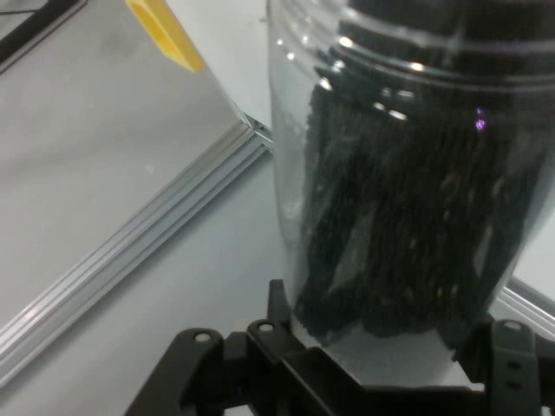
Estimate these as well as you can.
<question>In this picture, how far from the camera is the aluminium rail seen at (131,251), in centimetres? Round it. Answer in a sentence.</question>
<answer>From the lens, the aluminium rail seen at (131,251) is about 98cm away.</answer>
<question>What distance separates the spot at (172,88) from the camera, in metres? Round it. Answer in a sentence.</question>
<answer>The spot at (172,88) has a depth from the camera of 1.33m.</answer>
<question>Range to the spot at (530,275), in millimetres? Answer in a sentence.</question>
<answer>The estimated depth of the spot at (530,275) from the camera is 433mm.</answer>
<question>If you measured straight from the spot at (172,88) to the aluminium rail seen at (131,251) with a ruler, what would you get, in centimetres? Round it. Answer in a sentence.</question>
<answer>The direct distance between the spot at (172,88) and the aluminium rail seen at (131,251) works out to 52cm.</answer>
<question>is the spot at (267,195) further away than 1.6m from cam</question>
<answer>Nope.</answer>
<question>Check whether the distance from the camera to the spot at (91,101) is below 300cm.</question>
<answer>Yep.</answer>
